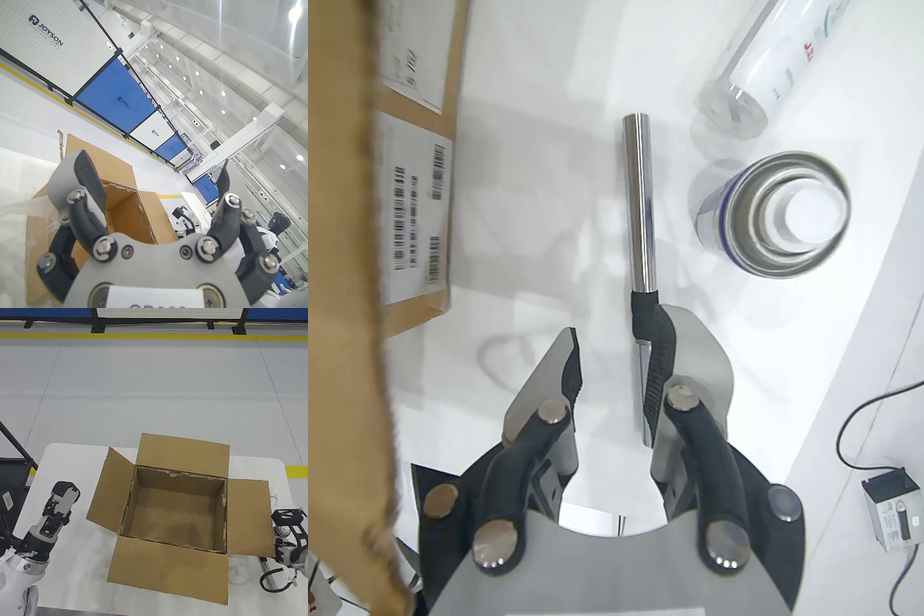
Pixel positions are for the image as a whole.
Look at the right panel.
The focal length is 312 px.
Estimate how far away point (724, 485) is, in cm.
6.6
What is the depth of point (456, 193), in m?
0.22
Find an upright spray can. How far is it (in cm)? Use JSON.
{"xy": [771, 214], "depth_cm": 9.8}
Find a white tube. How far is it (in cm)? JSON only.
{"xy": [784, 47], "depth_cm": 13.2}
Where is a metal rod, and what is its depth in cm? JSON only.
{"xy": [639, 202], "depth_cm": 19.5}
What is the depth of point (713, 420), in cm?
8.0
